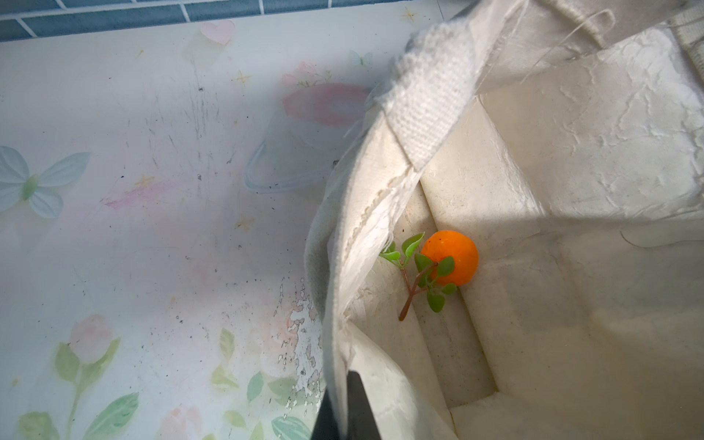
Is the grocery bag at pixel (571,133) nearer than 40 cm to the camera or not? Return a boolean. True
Check which of pixel (604,374) and pixel (388,406) is farther from the camera. Pixel (604,374)
how much farther is pixel (141,163) compared to pixel (513,263)
Answer in cm. About 6.6 cm
depth from camera for pixel (602,200)
Answer in cm. About 19.0 cm
How far off is pixel (613,227) from whoever took this picture, in cm? About 19.1 cm
Pixel (195,343) is how far from the camera, in cm? About 27.1 cm
Let me check the distance from pixel (602,200) to the grocery bag at pixel (571,133). Answer in cm. About 5.5 cm
